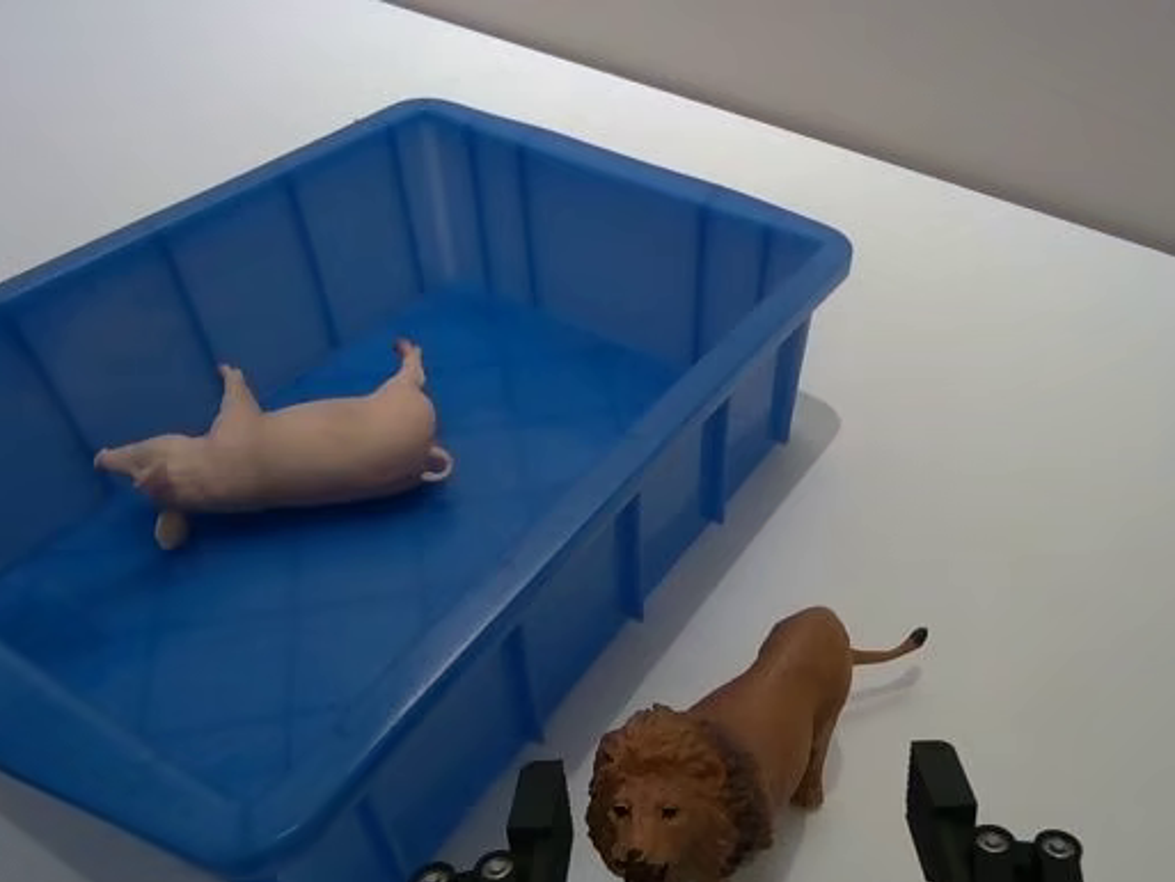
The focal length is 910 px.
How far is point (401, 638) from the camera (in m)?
0.252
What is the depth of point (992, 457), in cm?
32.4
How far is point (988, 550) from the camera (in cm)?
29.2
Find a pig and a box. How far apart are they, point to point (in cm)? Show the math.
Pig: pixel (280, 450), depth ≈ 25.9 cm
Box: pixel (672, 209), depth ≈ 29.7 cm
Difference in the image plane ≈ 13.9 cm
Depth difference = 29.7 - 25.9 = 3.8 cm
Straight-line distance = sqrt(difference in the image plane^2 + depth difference^2) = sqrt(13.9^2 + 3.8^2) = 14.4 cm
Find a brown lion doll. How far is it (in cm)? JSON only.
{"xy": [718, 768], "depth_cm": 15.9}
